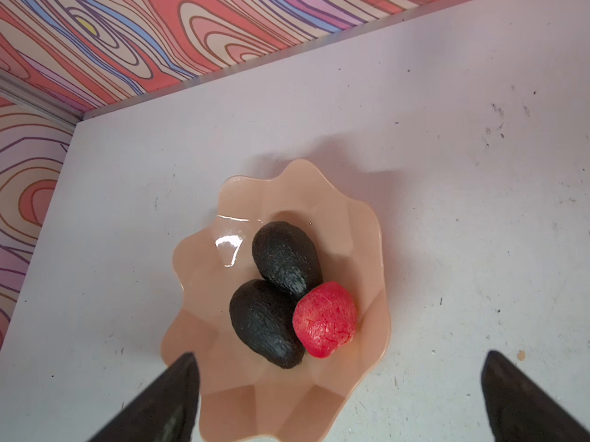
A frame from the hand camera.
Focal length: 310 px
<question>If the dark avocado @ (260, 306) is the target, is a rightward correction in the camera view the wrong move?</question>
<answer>yes</answer>
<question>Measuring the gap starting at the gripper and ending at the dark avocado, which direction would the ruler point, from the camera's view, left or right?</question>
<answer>left</answer>
